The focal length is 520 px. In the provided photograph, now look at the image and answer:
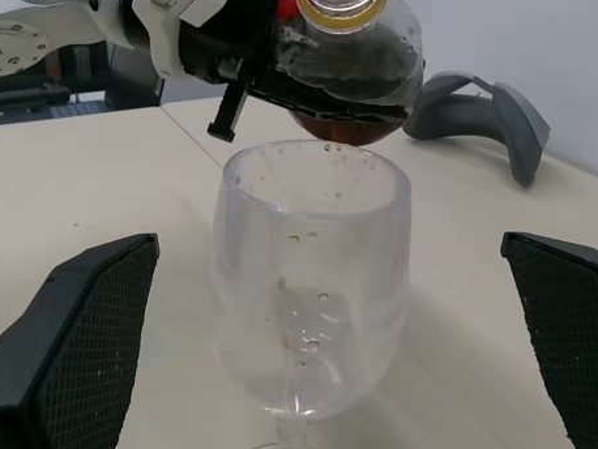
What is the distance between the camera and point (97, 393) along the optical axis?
0.07m

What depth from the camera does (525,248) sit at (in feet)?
0.32

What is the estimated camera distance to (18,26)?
23.9 cm

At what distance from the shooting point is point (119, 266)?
0.264 ft

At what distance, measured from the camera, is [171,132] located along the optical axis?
0.66 metres

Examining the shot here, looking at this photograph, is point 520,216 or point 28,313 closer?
point 28,313

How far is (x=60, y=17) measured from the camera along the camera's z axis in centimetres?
24.2

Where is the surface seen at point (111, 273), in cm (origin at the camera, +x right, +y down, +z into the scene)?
(-2.8, 0.7, 7.7)

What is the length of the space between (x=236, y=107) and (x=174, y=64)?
0.04 meters

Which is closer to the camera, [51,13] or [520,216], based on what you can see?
[51,13]

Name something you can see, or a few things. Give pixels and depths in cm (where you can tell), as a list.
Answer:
- bottle (344,46)
- drink (351,131): 25.4 cm

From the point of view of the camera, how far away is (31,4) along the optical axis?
9.00 inches

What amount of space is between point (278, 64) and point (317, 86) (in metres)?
0.02

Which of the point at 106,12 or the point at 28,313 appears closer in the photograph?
the point at 28,313

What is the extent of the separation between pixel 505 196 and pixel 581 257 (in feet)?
1.68

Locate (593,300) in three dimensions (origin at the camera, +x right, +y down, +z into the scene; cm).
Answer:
(4.3, 1.1, 7.7)

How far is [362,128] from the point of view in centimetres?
25.1
